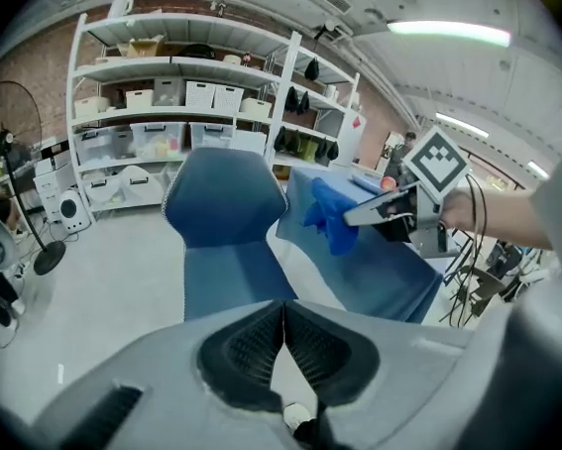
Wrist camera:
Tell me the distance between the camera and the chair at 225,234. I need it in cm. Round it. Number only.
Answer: 63
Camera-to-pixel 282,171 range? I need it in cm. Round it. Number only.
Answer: 228
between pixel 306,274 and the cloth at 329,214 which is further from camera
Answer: pixel 306,274
